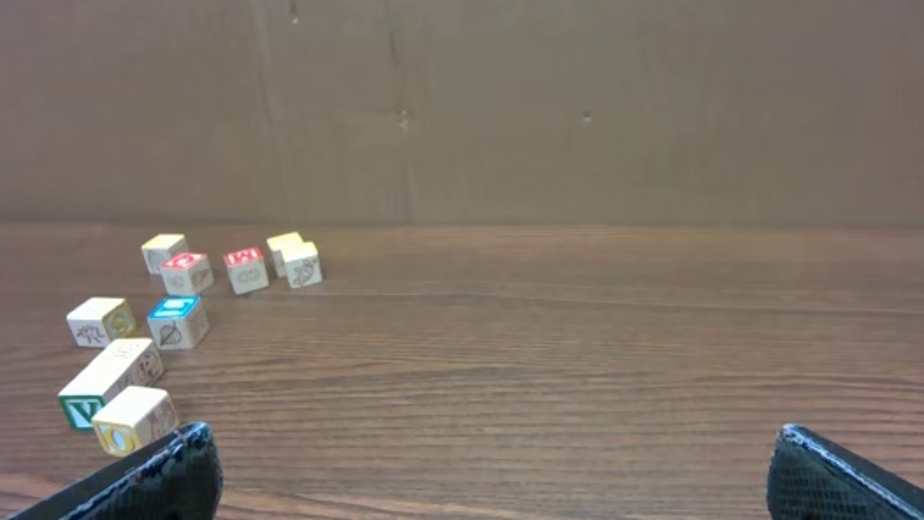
fingertip distance (the pale block at [137, 417]):
32.7cm
side shift to align with the blue-faced cube at [176, 318]:
left by 24.2cm
approach-axis distance from the gripper tips to the blue-faced cube at [176, 318]:
29.7cm
